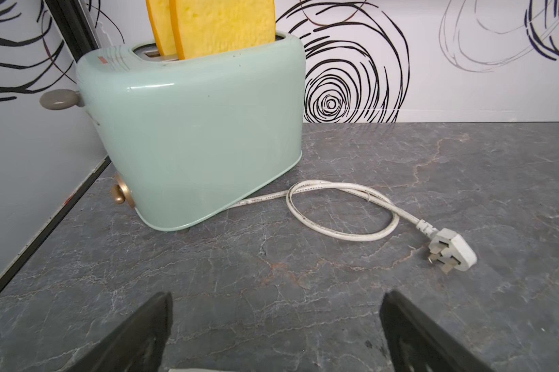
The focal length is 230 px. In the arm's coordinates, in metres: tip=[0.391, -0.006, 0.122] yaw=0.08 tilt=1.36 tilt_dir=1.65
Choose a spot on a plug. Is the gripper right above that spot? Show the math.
Plug: pixel (449, 248)
Where the gripper would land: below the picture
Offset right in the picture ≈ 0.171 m
Offset up in the picture ≈ 0.087 m
Picture right, in the arm's axes = (cos(yaw), sin(yaw)) = (cos(0.08), sin(0.08)) = (0.997, 0.080)
Picture up, in the arm's axes = (-sin(yaw), cos(yaw)) = (-0.080, 0.997)
Move = offset right · picture right + offset up · picture up = 0.171 · (0.997, 0.080) + 0.087 · (-0.080, 0.997) = (0.164, 0.100) m
Target = tip + move = (0.391, -0.006) + (0.164, 0.100) = (0.555, 0.094) m
Length of the move = √(0.164² + 0.100²) = 0.192 m
Lined up (within 0.02 m)? 0.192 ≥ 0.02, so no
